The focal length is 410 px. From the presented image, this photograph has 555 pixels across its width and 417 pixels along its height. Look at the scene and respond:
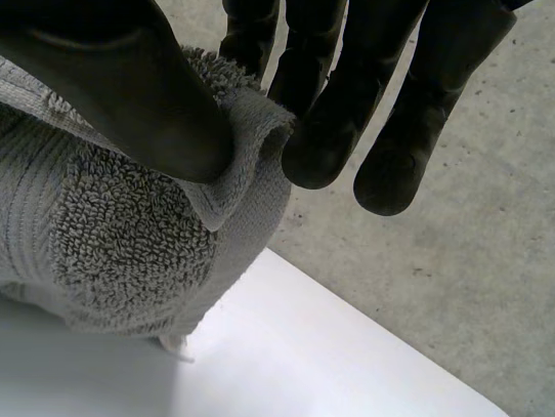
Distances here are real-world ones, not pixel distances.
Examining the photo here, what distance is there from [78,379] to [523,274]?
0.580 metres

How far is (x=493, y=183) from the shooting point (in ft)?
1.917

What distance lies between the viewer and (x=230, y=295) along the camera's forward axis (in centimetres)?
46.8

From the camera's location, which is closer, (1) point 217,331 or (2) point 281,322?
(1) point 217,331

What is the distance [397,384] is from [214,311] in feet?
0.824

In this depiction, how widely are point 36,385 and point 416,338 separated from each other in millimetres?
550

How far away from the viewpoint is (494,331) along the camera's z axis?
1.967 ft

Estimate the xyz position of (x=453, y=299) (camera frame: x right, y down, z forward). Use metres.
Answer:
(0.264, 0.137, 0.614)

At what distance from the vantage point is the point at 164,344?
31.9 cm

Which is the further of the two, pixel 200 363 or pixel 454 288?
pixel 454 288

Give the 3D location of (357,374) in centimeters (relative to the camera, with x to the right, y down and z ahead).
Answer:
(9.3, 19.2, 46.6)

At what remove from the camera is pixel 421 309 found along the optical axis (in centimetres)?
63.0

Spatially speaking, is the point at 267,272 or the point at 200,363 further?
the point at 267,272

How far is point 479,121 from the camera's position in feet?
1.912

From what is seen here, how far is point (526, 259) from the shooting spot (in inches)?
22.81

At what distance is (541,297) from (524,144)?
215mm

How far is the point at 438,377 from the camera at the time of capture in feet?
1.913

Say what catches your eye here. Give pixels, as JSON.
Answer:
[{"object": "towel", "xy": [89, 231]}]
